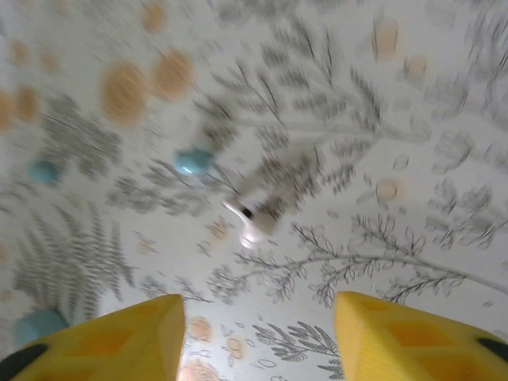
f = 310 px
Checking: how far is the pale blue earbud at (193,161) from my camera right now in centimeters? about 17 cm
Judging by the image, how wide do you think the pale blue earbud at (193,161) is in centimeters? about 2 cm
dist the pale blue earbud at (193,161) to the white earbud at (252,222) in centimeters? about 5 cm
